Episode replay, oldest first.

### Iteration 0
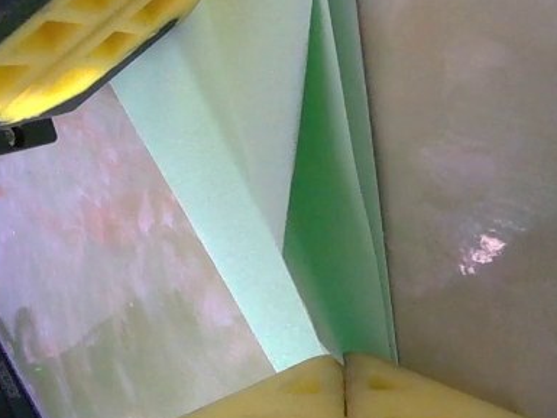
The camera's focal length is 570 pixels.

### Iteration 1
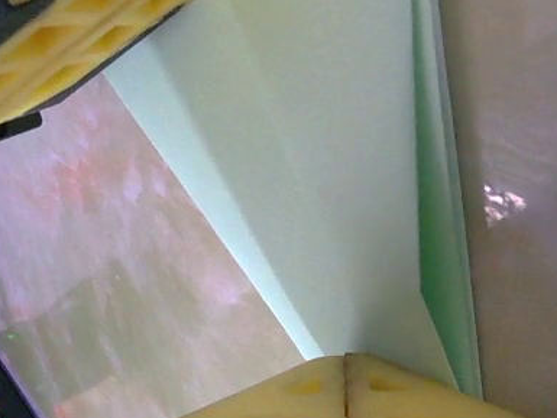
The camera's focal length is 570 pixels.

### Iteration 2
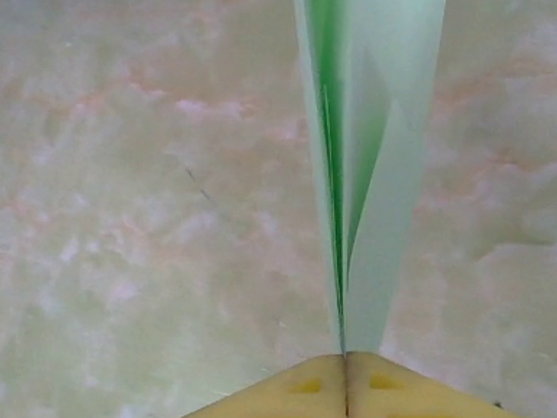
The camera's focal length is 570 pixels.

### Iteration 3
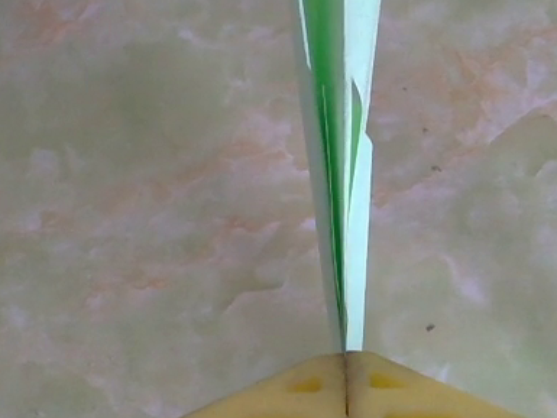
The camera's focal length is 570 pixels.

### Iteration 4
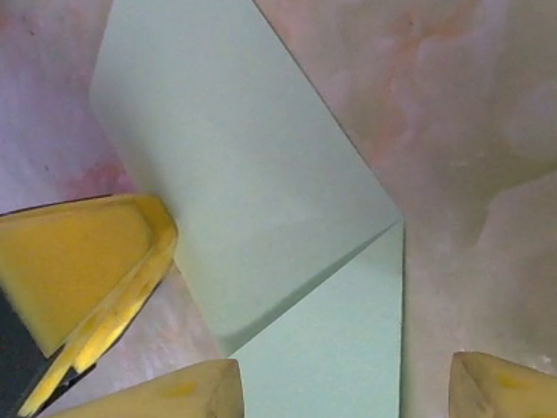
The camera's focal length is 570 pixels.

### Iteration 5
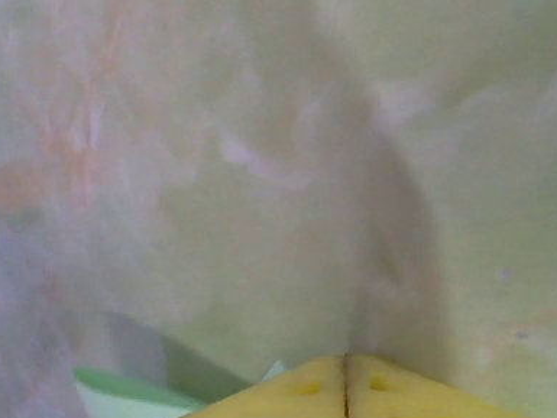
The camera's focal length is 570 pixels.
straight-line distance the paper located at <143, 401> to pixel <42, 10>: 9.9 cm.
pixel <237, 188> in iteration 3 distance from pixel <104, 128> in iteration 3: 6.8 cm.
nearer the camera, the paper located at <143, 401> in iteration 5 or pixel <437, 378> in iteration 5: Pixel <437, 378> in iteration 5.
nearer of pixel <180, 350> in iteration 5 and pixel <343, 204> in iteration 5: Pixel <343, 204> in iteration 5.
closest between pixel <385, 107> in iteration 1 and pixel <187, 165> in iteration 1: Pixel <385, 107> in iteration 1.
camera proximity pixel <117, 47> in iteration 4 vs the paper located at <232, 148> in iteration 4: The paper located at <232, 148> in iteration 4.
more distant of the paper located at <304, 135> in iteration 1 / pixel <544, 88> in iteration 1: The paper located at <304, 135> in iteration 1.
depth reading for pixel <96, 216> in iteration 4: 15.8 cm.
